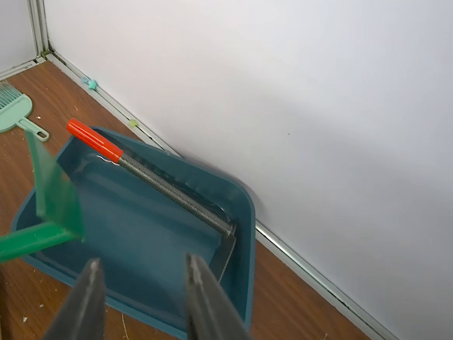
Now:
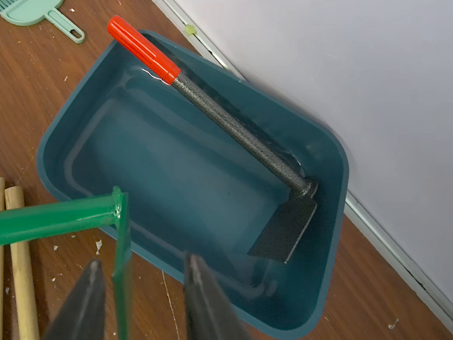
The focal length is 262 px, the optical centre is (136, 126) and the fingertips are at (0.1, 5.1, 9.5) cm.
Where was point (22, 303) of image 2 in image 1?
out of view
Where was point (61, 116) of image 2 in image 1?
[28, 200]
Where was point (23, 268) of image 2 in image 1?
out of view
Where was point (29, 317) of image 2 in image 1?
out of view
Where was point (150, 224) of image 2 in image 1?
[109, 283]
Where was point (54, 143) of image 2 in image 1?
[24, 223]
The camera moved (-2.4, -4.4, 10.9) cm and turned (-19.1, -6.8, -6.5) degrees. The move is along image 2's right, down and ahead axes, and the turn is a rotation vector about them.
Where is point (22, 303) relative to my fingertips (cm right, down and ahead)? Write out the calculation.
Match in image 1: out of view, so can't triangulate
Depth ≈ 28.8 cm
Right of the camera ≈ -12.7 cm
Down from the camera ≈ 18.3 cm
Offset = (right, down, depth) − fingertips = (-12.7, 18.3, 28.8) − (0.1, 5.1, 9.5) = (-12.8, 13.2, 19.3) cm
Between the fingers? no
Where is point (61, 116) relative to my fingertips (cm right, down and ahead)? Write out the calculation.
Match in image 1: (28, 200)
Lens distortion: small, but non-square pixels can throw off triangulation
Depth ≈ 31.2 cm
Right of the camera ≈ -9.1 cm
Down from the camera ≈ -1.1 cm
Offset = (right, down, depth) − fingertips = (-9.1, -1.1, 31.2) − (0.1, 5.1, 9.5) = (-9.2, -6.2, 21.7) cm
Between the fingers? no
